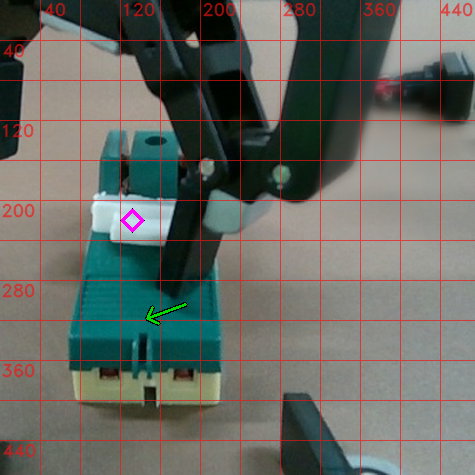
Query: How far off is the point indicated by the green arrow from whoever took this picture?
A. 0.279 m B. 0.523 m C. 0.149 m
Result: C
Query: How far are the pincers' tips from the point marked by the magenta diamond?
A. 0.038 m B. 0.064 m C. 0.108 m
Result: B
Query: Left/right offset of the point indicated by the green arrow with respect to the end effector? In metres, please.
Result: 0.006 m right
